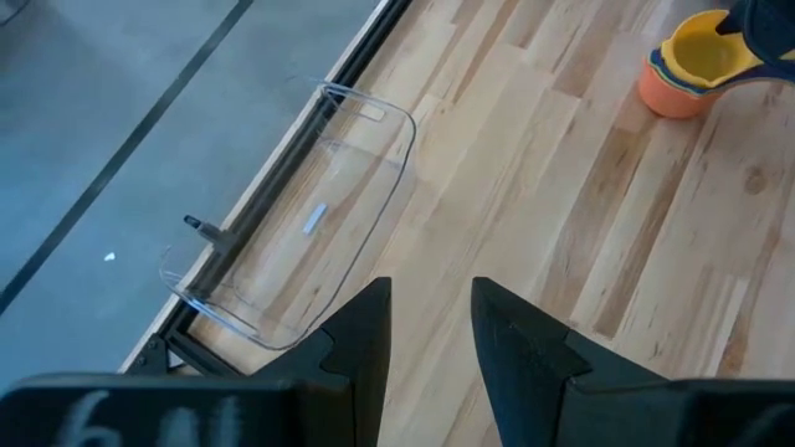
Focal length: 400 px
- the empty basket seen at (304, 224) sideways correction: 5.0 in left.
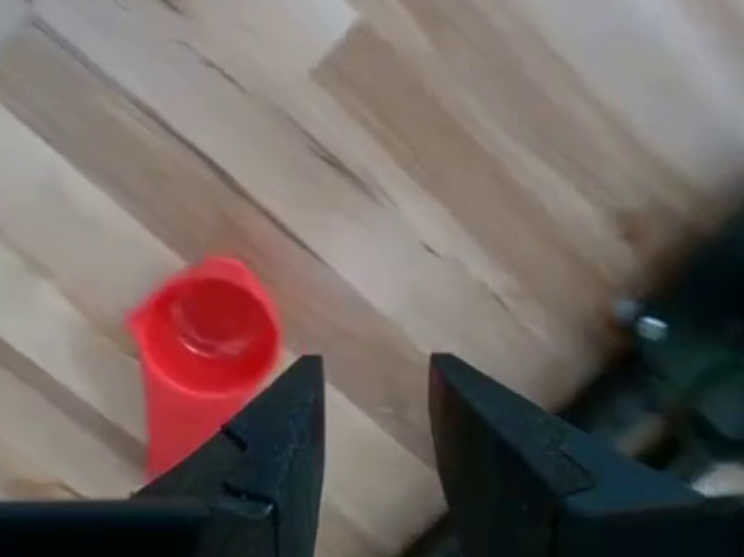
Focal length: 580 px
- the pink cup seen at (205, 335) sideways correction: 2.6 in left.
